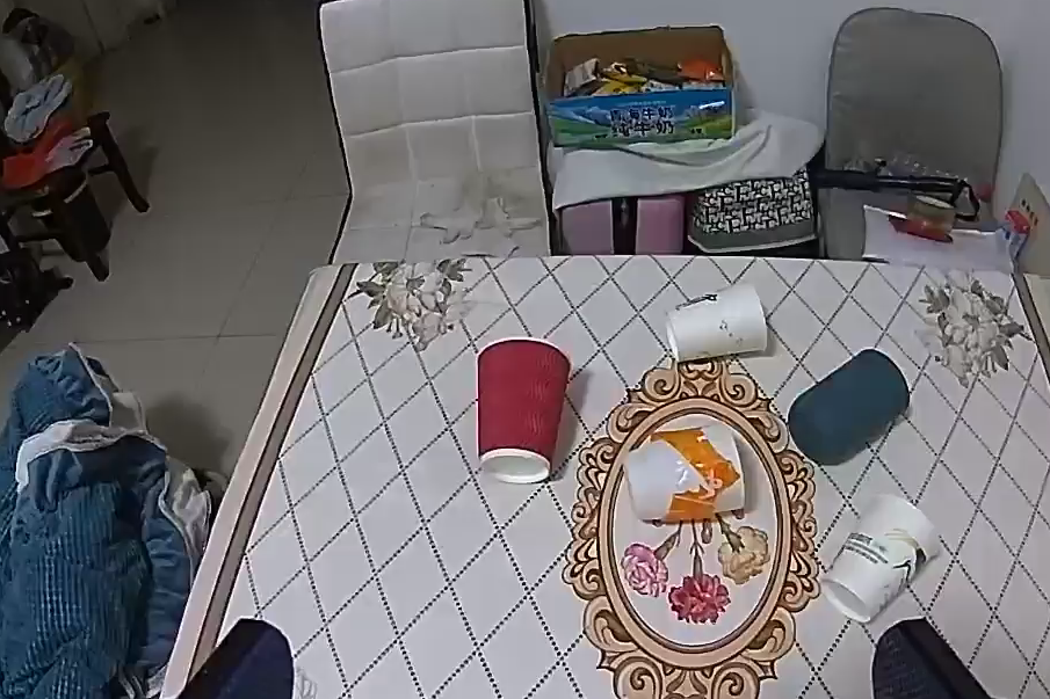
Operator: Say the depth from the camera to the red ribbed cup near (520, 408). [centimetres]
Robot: 60.2 centimetres
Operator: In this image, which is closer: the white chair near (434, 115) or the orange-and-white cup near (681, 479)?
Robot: the orange-and-white cup
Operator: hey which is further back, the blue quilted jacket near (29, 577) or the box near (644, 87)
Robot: the box
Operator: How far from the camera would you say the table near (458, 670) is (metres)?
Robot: 0.540 metres
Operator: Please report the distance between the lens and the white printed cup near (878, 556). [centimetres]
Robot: 50.6 centimetres
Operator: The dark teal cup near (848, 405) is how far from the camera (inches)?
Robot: 23.7 inches
